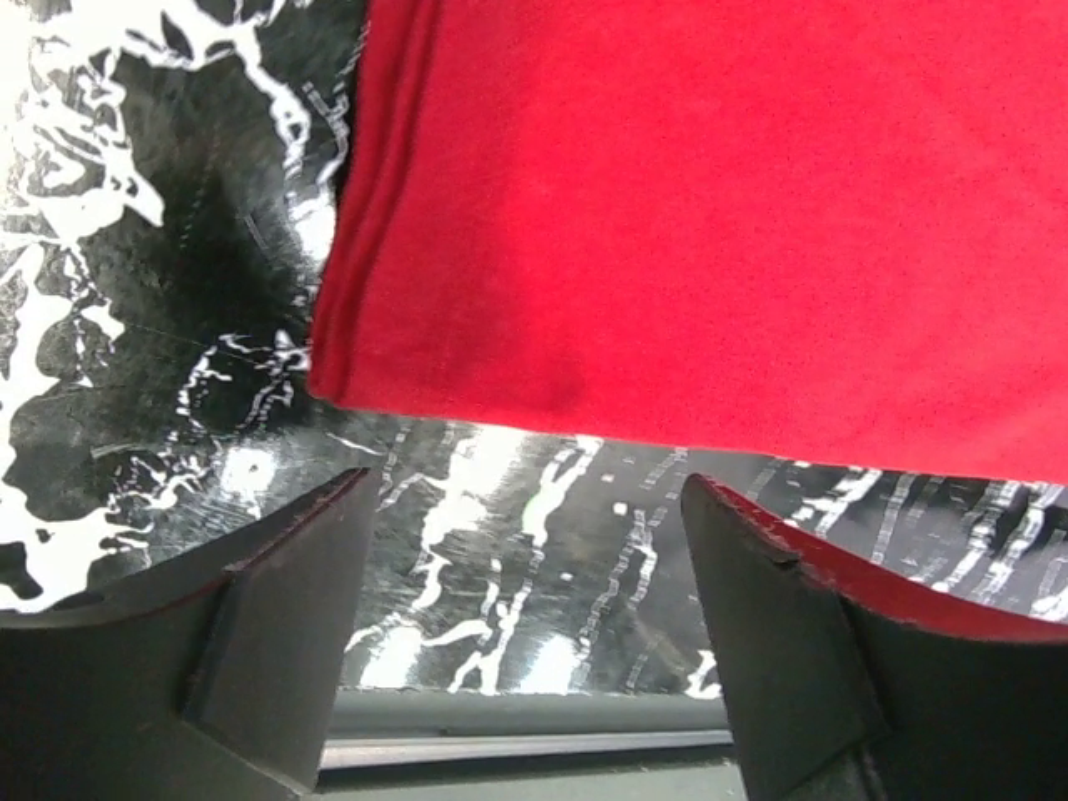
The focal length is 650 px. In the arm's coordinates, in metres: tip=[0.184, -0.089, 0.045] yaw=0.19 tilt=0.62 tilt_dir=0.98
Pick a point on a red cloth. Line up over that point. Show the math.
Red cloth: at (728, 224)
Going straight down, the gripper lands at: (472, 428)
Error right in the image ≈ 0.083 m
Error up in the image ≈ 0.049 m
Image right, in the arm's axes = (cos(yaw), sin(yaw)) = (cos(0.19), sin(0.19)) = (0.982, 0.189)
Image up, in the arm's axes = (-sin(yaw), cos(yaw)) = (-0.189, 0.982)
Move = error right · image right + error up · image up = 0.083 · (0.982, 0.189) + 0.049 · (-0.189, 0.982) = (0.072, 0.064) m
Target = tip + move = (0.184, -0.089) + (0.072, 0.064) = (0.256, -0.025) m
Distance to move = √(0.072² + 0.064²) = 0.096 m
Lined up before the move (within 0.02 m)? 0.096 ≥ 0.02, so no
